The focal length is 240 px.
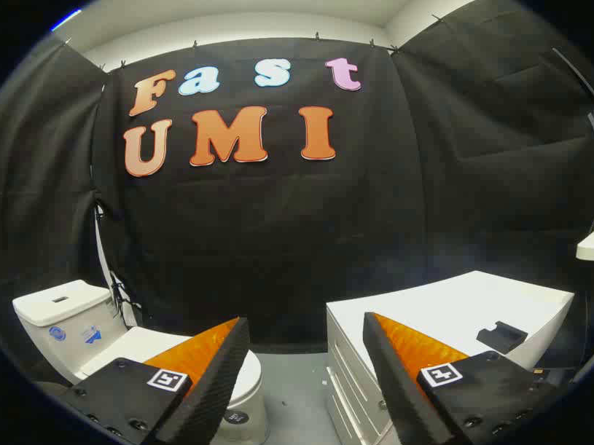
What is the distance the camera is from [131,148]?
43.61 inches

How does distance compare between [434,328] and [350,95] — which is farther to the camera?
[350,95]

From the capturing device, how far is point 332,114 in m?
1.181

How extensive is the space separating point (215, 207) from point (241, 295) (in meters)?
0.619

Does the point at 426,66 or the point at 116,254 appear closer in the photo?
the point at 426,66

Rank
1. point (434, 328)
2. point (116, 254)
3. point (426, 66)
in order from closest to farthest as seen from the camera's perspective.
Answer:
point (434, 328) → point (426, 66) → point (116, 254)

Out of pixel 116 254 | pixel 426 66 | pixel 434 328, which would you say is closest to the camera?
pixel 434 328

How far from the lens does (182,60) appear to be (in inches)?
40.55

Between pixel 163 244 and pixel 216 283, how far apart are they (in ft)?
1.412

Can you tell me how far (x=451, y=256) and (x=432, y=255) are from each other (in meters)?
0.144

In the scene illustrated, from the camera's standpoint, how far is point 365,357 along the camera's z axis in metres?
0.363

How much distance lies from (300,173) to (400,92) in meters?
0.938

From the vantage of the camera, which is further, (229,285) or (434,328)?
(229,285)

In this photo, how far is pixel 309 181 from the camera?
4.033 feet

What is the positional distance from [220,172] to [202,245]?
1.579 feet

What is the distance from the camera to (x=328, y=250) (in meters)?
1.296

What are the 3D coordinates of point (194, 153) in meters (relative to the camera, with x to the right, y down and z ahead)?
(-0.574, -0.437, 1.164)

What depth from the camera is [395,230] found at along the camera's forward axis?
51.04 inches

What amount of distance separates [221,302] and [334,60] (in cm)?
190.0

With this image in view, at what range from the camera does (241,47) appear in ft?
3.491

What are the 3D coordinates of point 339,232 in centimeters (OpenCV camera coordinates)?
(23.2, 6.5, 128.2)

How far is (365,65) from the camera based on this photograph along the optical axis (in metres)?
1.149

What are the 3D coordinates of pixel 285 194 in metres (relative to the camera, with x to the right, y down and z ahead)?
(-0.062, -0.167, 1.234)
